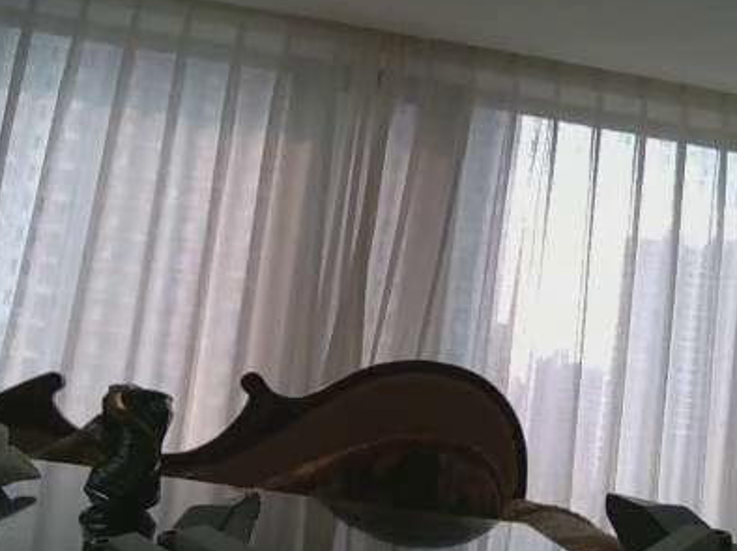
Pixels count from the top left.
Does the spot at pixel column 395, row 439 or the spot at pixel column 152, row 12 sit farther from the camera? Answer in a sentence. I'd go with the spot at pixel column 152, row 12.
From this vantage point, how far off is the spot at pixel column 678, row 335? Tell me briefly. Around 9.1ft.
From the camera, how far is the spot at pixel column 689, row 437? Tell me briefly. Close to 8.8ft.
